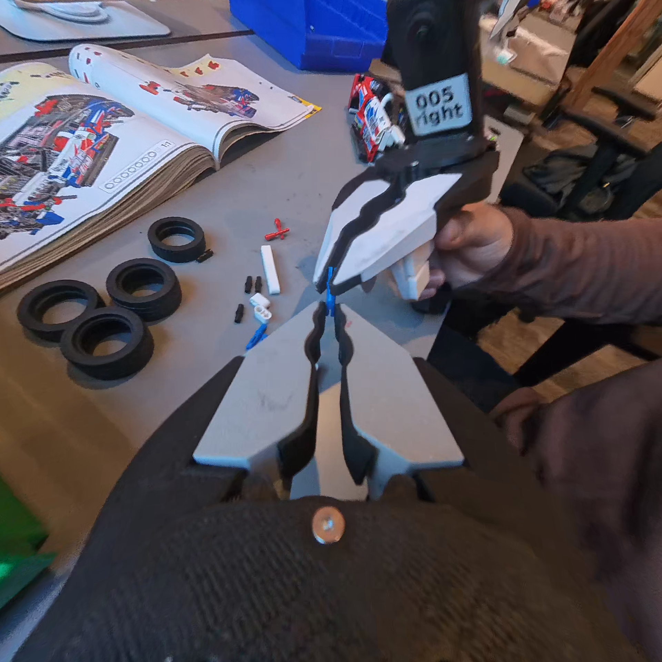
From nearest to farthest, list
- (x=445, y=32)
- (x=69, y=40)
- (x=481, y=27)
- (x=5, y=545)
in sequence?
1. (x=5, y=545)
2. (x=445, y=32)
3. (x=69, y=40)
4. (x=481, y=27)

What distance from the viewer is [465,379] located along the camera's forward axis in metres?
0.343

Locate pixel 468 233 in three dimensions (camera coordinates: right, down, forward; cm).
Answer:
(9.0, -6.4, 18.2)

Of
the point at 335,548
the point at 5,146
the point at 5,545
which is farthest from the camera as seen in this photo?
the point at 5,146

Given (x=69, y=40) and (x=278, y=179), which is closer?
(x=278, y=179)

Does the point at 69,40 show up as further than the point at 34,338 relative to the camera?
Yes

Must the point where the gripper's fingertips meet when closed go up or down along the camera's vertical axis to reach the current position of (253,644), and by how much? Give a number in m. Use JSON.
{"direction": "down", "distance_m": 0.058}

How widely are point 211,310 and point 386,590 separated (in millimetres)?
213

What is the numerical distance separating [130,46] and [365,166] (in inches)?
15.96

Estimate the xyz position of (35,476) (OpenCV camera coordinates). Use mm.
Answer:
(-156, 77, 146)

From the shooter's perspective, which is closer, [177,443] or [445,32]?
[177,443]

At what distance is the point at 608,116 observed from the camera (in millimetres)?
3284

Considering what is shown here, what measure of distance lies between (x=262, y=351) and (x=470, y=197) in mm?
134

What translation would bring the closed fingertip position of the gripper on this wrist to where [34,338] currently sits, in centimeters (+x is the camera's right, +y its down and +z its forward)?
(-19.2, 2.0, 2.8)

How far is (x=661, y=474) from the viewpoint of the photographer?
16.2cm

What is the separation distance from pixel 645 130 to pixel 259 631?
6.294m

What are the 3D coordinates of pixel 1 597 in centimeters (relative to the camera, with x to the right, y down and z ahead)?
(-12.1, 9.8, 10.2)

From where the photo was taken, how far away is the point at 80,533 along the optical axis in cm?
13.9

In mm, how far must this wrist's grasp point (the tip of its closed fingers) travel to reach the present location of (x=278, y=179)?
252

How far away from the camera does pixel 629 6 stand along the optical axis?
2323 millimetres

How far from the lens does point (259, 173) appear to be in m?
0.329

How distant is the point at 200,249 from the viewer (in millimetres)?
240

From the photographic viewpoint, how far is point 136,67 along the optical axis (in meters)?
0.311

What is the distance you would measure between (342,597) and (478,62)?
0.816 feet

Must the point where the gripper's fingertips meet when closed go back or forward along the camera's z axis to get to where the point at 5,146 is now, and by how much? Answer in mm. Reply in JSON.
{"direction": "forward", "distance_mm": 82}

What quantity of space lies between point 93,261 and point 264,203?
0.541ft

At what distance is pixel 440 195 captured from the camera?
0.143 metres
